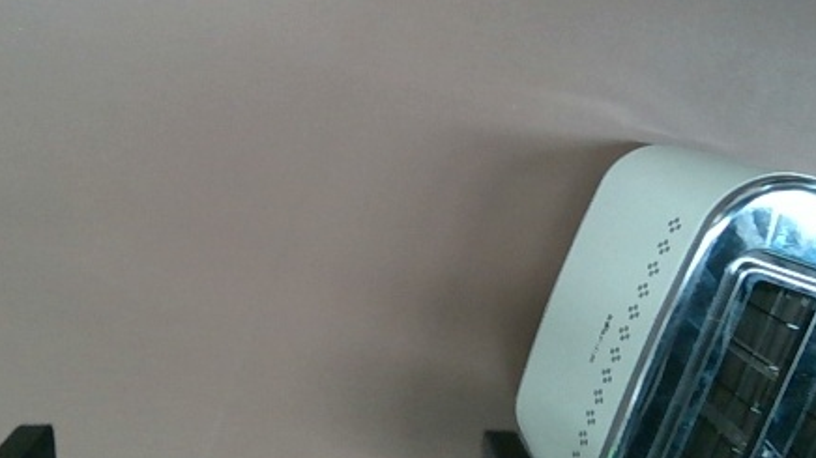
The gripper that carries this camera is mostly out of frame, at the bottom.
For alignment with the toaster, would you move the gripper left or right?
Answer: Pretty sure it's right.
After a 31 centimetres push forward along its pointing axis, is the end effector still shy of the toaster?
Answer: Nope
